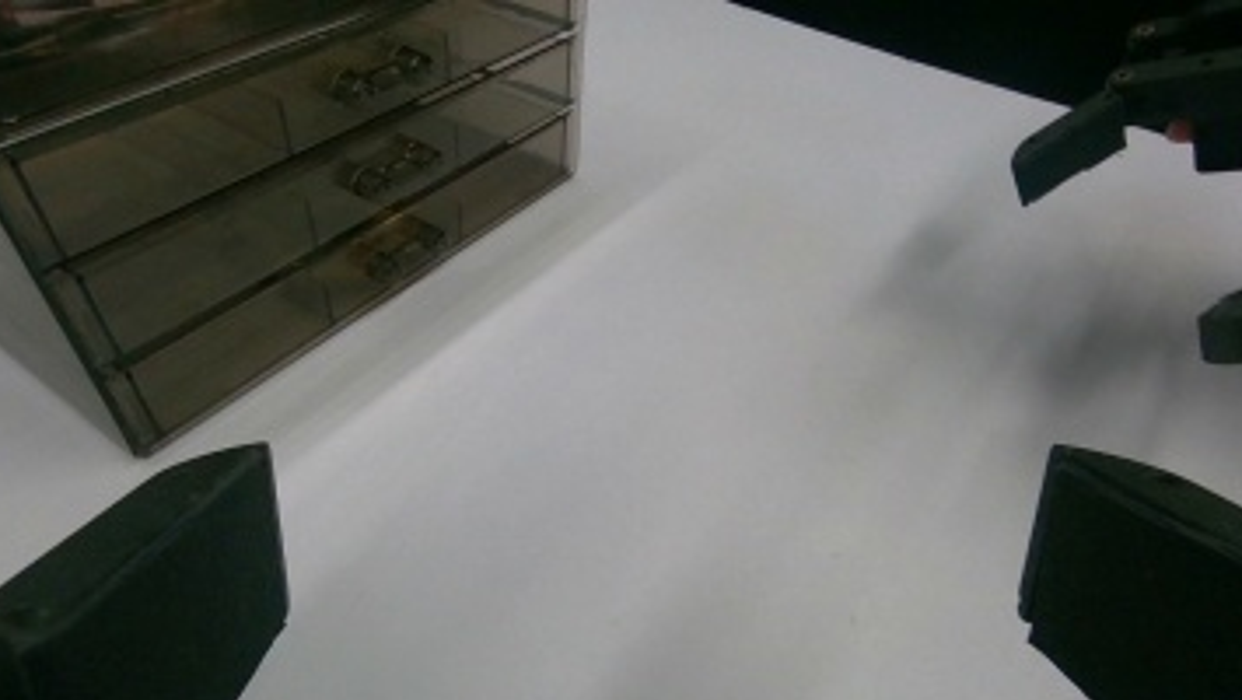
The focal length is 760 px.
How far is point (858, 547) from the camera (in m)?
0.24
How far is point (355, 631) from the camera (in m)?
0.21
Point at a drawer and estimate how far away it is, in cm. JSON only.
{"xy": [190, 264], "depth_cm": 22.3}
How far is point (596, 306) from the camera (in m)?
0.31
